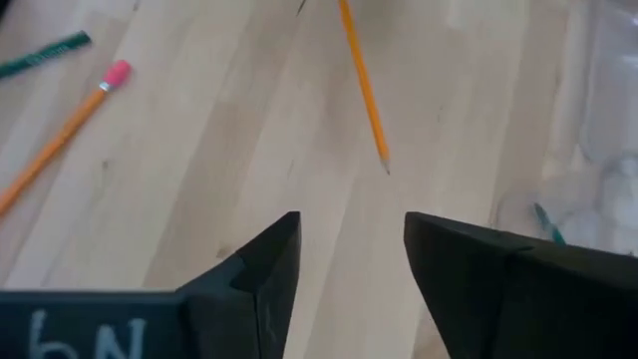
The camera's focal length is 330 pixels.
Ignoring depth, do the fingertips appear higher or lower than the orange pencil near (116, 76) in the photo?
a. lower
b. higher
a.
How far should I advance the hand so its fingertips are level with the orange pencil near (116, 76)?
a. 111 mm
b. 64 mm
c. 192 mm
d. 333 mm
c.
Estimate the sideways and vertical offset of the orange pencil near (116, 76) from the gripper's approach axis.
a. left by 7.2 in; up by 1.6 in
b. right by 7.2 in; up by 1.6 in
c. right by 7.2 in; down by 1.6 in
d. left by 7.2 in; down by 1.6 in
a.
